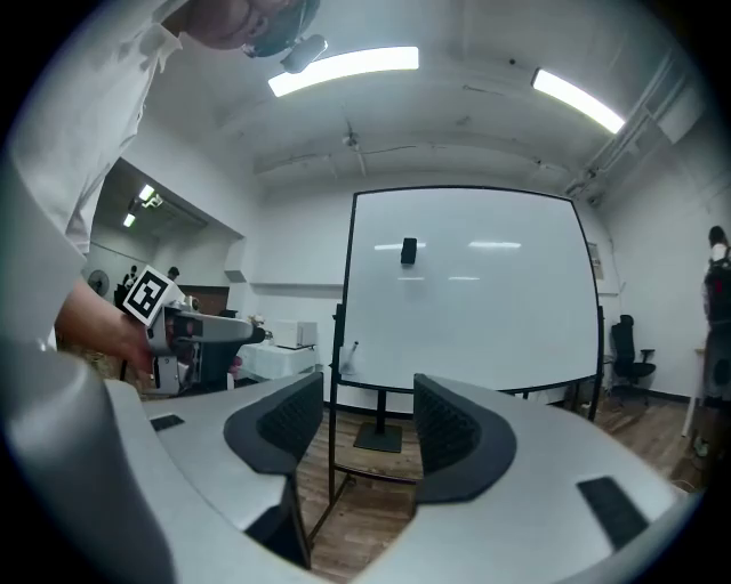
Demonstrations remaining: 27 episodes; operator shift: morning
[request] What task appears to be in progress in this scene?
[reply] Possibly whiteboard erasing with hand-held grippers.
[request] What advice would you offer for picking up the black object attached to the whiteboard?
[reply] Grip its sides and pull gently.
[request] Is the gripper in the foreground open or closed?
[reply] Open.
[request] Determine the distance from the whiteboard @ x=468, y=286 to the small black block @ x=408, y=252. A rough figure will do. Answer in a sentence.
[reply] The distance from the whiteboard @ x=468, y=286 to the small black block @ x=408, y=252 is 274 mm.
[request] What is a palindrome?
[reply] A palindrome is a word or phrase that reads the same forwards and backwards.
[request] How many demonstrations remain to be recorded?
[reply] 27 episodes.
